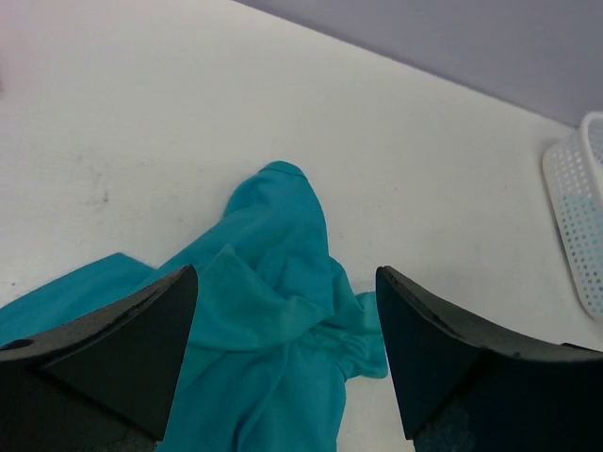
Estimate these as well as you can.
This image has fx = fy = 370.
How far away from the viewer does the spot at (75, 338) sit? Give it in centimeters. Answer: It's roughly 7.8 cm from the lens.
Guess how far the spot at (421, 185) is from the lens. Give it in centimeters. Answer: Close to 50.2 cm.
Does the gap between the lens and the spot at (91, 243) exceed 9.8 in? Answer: yes
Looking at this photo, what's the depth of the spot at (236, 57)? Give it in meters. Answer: 0.432 m from the camera.
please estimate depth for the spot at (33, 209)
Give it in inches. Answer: The depth is 11.9 in.
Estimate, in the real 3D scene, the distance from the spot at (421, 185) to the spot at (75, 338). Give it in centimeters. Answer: Best guess: 48.2 cm.
